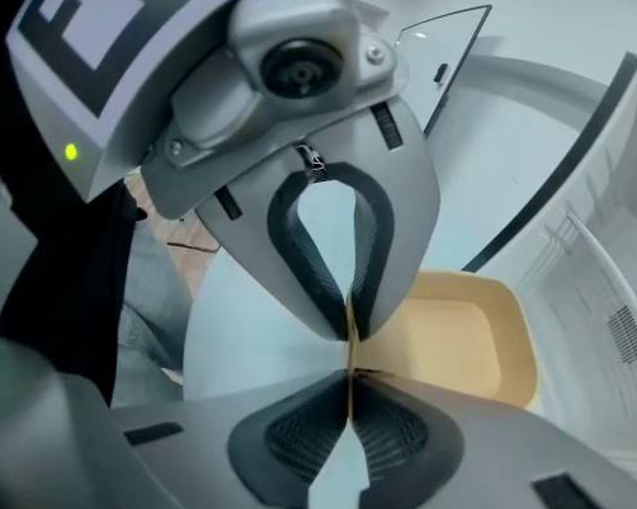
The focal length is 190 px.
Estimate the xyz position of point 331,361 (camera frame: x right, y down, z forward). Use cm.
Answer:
(1.4, 13.4, 21.9)

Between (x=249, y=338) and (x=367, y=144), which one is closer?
(x=367, y=144)

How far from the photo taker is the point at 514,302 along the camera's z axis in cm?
12.3

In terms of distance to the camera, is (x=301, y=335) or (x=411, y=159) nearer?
(x=411, y=159)

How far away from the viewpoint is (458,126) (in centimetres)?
89.4

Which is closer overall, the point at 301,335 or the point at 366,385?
the point at 366,385

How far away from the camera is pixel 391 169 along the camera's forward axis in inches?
3.01

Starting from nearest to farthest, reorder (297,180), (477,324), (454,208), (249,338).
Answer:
(297,180)
(477,324)
(249,338)
(454,208)

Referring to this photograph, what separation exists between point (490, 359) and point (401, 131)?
21.3 centimetres

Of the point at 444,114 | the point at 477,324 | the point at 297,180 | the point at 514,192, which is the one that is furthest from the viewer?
the point at 444,114

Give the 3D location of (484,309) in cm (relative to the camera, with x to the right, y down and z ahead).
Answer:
(17.6, 5.6, 15.3)

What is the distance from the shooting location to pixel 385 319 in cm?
10.5

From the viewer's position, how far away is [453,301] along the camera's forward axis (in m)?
0.168

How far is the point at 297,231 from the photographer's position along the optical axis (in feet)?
0.362

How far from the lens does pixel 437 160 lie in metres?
1.082

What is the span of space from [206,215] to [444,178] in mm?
1309

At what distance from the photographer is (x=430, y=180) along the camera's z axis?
7.6 centimetres

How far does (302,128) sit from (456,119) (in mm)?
1461

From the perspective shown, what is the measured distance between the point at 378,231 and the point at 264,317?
201 mm

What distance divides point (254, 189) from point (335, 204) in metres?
0.327

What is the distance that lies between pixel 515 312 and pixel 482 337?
4.2 centimetres

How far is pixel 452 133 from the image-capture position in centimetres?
94.8

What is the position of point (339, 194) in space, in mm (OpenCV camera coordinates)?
(44, -133, 417)
